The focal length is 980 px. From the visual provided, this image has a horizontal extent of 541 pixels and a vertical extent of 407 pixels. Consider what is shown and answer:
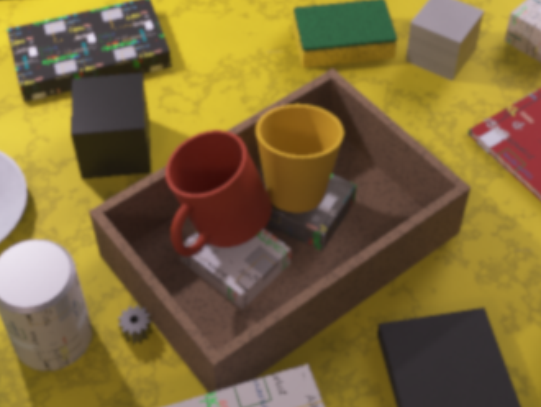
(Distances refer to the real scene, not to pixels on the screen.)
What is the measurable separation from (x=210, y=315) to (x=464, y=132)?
1.159ft

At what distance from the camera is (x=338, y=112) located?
1.043 meters

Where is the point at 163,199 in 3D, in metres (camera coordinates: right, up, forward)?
(-0.106, 0.004, 0.963)

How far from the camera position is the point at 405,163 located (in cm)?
98.4

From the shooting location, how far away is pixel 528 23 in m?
1.107

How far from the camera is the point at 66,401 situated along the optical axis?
881 mm

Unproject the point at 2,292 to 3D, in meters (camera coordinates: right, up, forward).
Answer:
(-0.225, -0.075, 0.819)

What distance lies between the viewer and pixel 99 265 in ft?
3.172

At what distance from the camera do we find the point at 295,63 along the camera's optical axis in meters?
1.132

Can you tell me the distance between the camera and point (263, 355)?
872 mm

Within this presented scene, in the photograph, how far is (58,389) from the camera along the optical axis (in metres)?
0.888

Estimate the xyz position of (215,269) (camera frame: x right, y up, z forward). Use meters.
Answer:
(-0.052, -0.063, 0.928)

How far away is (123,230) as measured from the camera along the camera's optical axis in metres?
0.955
